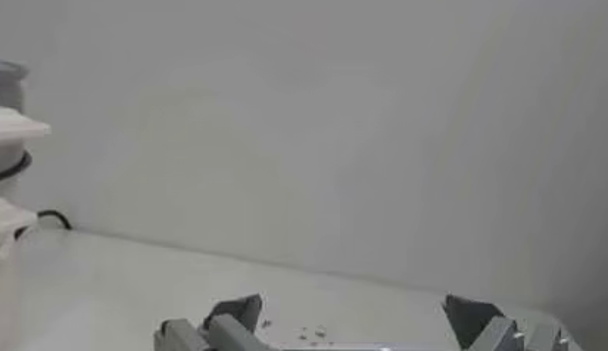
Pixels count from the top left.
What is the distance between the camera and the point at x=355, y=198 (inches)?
The camera is 23.4 inches from the point at x=355, y=198.

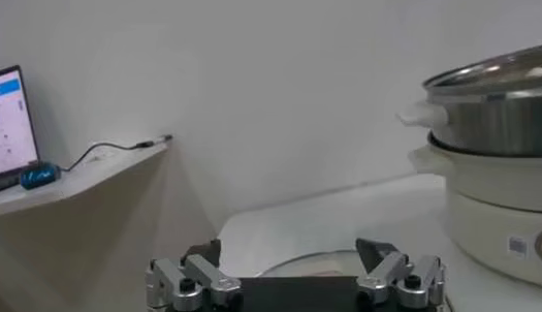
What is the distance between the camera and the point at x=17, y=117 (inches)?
The camera is 31.0 inches from the point at x=17, y=117.

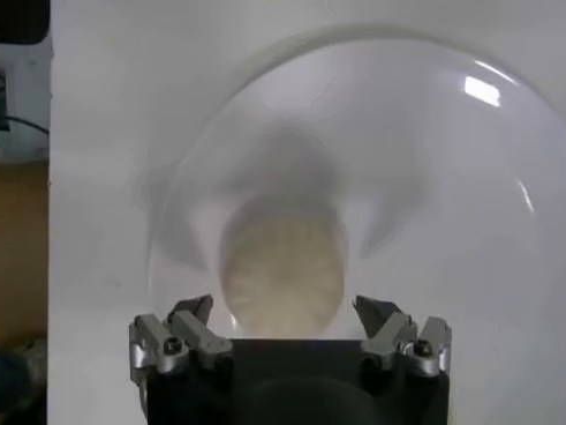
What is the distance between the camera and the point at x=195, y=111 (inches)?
The camera is 10.3 inches from the point at x=195, y=111.

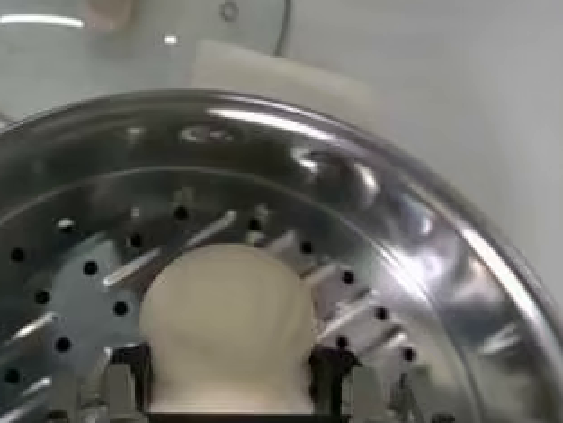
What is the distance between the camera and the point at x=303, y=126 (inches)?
The camera is 10.4 inches from the point at x=303, y=126.

